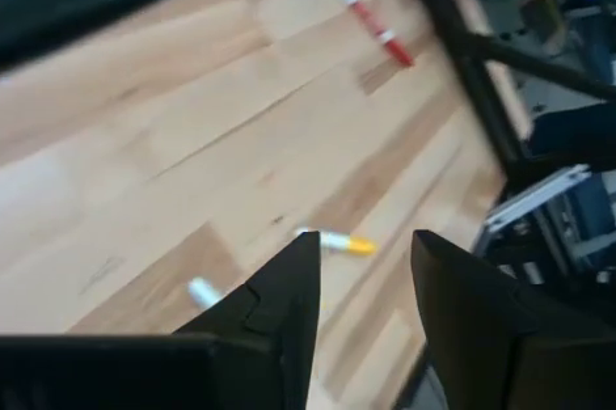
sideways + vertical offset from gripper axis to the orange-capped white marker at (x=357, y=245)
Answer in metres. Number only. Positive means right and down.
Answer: 0.011, 0.126
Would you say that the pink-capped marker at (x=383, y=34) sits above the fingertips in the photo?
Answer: yes
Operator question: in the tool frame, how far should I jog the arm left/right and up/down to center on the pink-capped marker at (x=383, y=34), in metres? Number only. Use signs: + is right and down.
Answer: 0.048, -0.044
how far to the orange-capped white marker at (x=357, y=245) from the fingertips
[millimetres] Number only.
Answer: 264
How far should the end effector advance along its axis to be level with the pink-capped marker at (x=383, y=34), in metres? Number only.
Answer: 0.419
